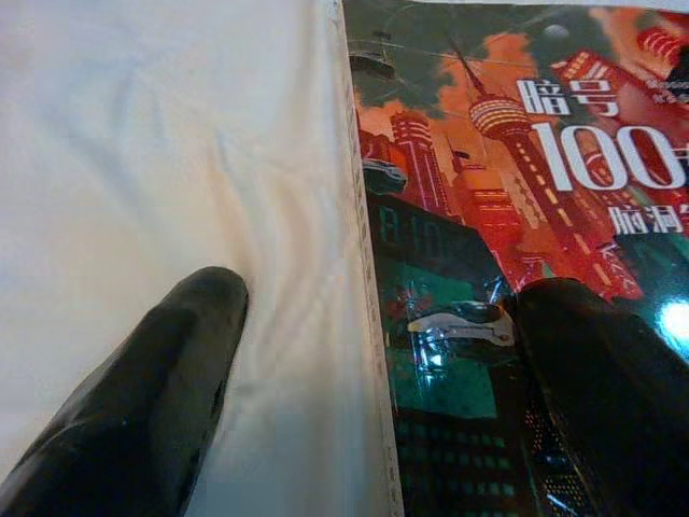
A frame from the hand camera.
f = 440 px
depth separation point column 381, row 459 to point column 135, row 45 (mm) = 51
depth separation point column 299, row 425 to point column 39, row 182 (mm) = 20
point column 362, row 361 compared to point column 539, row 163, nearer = point column 362, row 361
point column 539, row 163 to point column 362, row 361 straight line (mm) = 77
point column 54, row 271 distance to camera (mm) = 99
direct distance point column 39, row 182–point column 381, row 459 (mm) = 107
